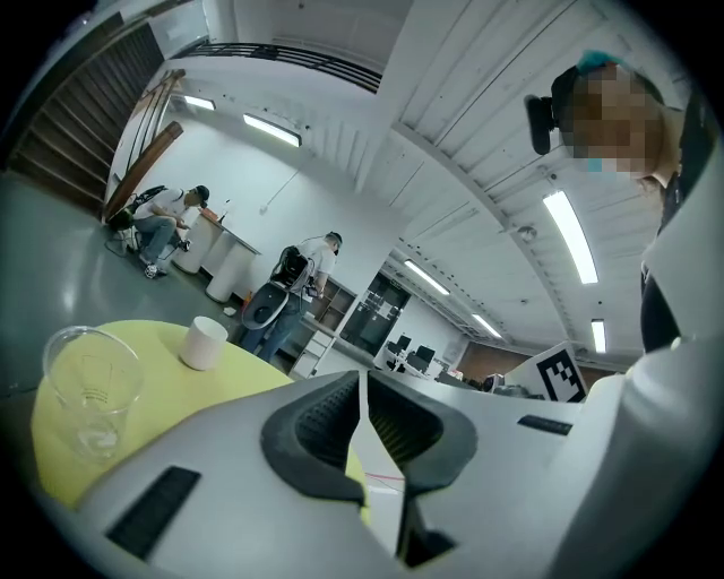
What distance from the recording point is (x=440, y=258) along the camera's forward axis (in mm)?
3017

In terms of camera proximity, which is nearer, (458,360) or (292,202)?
(292,202)

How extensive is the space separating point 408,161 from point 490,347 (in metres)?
5.175

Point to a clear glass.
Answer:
(91, 391)

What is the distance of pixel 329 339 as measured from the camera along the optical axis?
71.77 inches

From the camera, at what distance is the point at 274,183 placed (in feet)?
6.777

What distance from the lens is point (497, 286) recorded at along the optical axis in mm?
2618

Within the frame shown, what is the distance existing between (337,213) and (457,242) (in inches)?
72.44

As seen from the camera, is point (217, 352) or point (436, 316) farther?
point (436, 316)

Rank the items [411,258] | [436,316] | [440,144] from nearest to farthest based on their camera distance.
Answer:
1. [440,144]
2. [411,258]
3. [436,316]

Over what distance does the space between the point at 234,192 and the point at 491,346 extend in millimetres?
6656

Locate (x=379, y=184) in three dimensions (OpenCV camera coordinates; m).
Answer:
(0.276, -1.513, 2.222)

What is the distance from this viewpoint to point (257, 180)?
200.1cm

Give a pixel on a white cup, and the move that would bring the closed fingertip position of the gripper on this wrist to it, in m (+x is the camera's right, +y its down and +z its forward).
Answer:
(206,342), offset (-0.306, 0.047, 0.149)

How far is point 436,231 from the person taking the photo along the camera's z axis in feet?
8.026

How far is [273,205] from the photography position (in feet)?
6.757

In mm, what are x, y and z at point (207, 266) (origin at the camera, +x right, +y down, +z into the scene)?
(-1959, -309, 1765)

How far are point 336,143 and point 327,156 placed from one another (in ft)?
1.226

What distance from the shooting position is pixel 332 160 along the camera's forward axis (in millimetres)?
2206

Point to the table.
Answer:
(171, 391)
